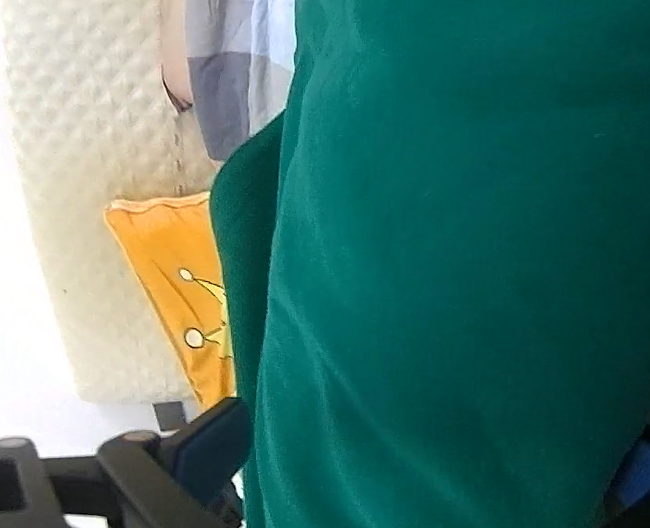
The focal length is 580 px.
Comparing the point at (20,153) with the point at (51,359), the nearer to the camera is the point at (20,153).
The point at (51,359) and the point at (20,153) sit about 58 centimeters from each other.
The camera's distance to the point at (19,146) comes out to 109 centimeters.
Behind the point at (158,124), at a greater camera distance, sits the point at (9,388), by 33 centimeters.
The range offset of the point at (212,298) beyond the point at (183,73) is 16 centimeters.
